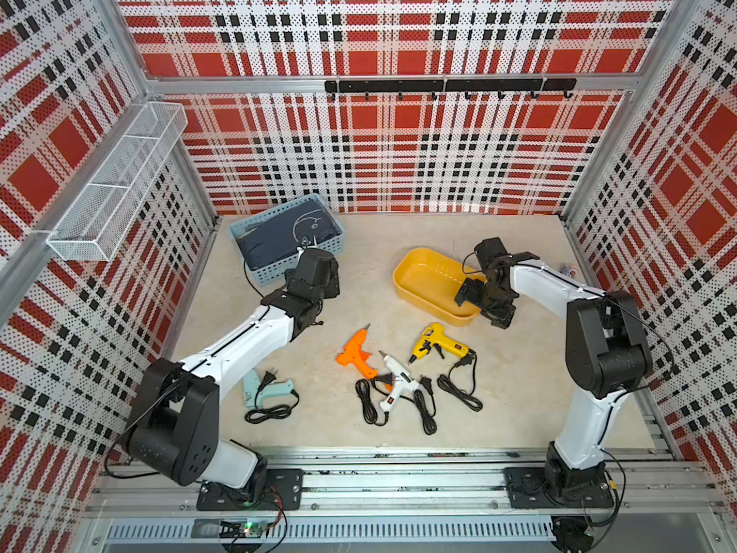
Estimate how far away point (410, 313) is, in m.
1.01
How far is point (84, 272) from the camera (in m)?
0.74
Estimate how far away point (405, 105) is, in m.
0.99
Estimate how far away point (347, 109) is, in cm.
99.4
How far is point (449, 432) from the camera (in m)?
0.83
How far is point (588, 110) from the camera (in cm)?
99.0
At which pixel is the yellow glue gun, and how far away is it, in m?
(431, 337), 0.937 m
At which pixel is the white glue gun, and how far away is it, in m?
(405, 381), 0.874 m
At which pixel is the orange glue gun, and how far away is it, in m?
(354, 353), 0.924 m
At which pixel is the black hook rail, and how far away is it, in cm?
(399, 87), 89.9 cm
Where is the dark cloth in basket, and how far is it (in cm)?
(285, 236), 111.6 cm
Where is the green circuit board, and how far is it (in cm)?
(228, 528), 73.2 cm
